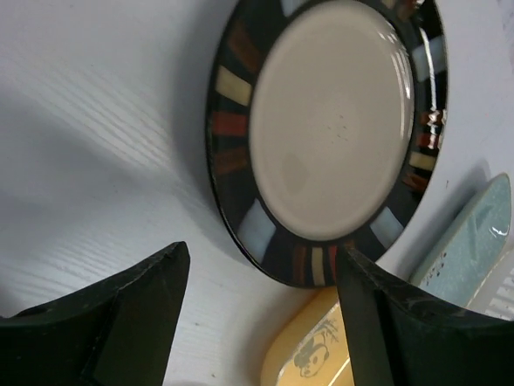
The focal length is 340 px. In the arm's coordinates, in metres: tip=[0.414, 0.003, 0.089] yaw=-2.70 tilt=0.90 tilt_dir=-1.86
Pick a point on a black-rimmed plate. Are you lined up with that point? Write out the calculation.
Black-rimmed plate: pixel (326, 115)
Going straight down, the gripper lands at: (191, 219)
Gap right in the picture ≈ 0.102 m
Gap up in the picture ≈ 0.058 m
Picture right, in the arm's axes = (cos(yaw), sin(yaw)) = (cos(-2.70), sin(-2.70)) = (-0.904, -0.427)
Picture up, in the arm's axes = (-sin(yaw), cos(yaw)) = (0.427, -0.904)
Move = gap right × picture right + gap up × picture up = 0.102 × (-0.904, -0.427) + 0.058 × (0.427, -0.904) = (-0.067, -0.096) m
Goal = tip + move = (0.414, 0.003) + (-0.067, -0.096) = (0.347, -0.093) m
Distance to move = √((-0.067)² + (-0.096)²) = 0.117 m
Lined up (within 0.02 m)? 0.117 ≥ 0.02, so no
